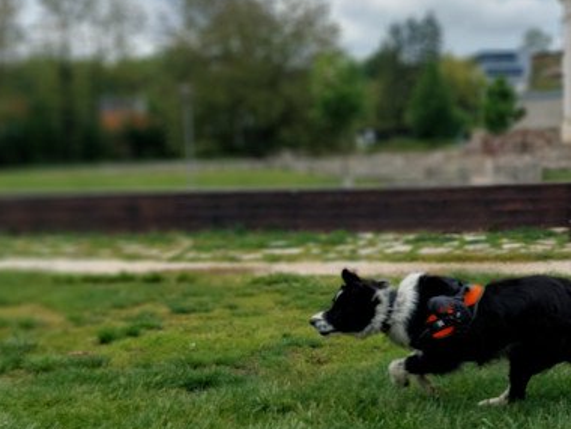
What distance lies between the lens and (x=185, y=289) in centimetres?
864

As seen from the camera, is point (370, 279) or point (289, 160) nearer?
point (370, 279)

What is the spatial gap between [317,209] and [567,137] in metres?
3.28

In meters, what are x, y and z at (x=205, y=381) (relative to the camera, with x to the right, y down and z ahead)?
(-0.61, 1.28, 5.81)

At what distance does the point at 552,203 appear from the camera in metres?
6.65

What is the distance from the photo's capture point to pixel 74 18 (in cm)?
2183

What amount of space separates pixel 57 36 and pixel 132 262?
1026 cm

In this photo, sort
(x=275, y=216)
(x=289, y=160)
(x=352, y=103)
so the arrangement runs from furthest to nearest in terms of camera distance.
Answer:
(x=352, y=103) > (x=289, y=160) > (x=275, y=216)

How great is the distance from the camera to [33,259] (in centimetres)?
1177

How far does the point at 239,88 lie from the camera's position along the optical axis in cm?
5150

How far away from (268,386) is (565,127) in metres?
4.87

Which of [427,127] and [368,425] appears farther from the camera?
[427,127]

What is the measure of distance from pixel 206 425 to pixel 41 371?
99.9 inches

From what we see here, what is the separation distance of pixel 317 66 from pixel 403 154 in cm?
1738

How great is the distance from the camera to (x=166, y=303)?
27.0 feet

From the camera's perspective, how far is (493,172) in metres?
10.2

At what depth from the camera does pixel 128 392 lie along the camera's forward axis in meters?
5.76

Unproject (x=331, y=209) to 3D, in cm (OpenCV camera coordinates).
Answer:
(58, -5, 946)

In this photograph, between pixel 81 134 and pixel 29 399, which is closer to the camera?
pixel 29 399

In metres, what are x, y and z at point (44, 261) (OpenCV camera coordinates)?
(-3.53, 0.71, 11.64)

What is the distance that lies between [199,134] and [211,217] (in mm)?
39950

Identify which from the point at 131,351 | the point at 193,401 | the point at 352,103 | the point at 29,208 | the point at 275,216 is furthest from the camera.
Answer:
the point at 352,103

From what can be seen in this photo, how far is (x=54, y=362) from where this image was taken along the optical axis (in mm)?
6897
